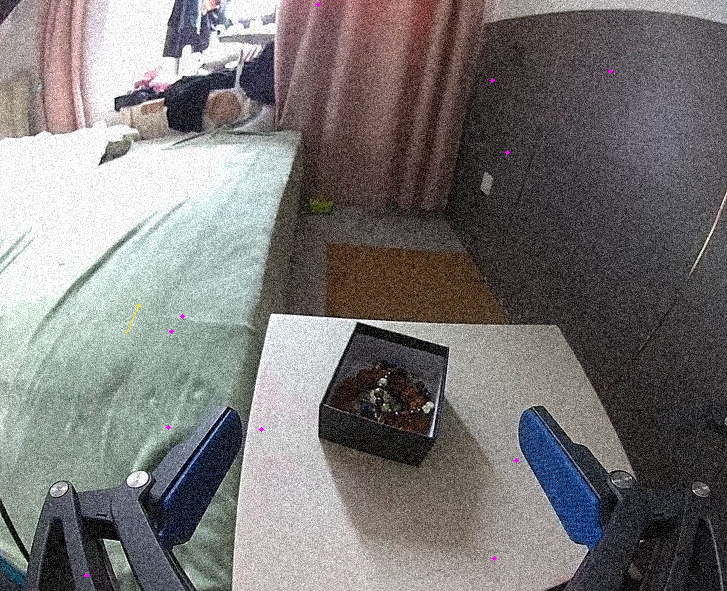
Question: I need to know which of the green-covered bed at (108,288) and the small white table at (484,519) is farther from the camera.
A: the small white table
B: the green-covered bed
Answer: B

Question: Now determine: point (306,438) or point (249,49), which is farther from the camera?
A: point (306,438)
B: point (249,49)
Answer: B

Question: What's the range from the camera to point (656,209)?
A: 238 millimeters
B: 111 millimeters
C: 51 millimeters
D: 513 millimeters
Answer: D

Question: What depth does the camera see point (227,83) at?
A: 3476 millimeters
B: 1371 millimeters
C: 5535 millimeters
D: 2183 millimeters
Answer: B

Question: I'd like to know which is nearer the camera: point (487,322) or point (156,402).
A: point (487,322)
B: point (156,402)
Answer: B

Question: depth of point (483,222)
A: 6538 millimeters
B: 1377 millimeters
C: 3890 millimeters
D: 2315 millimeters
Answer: B

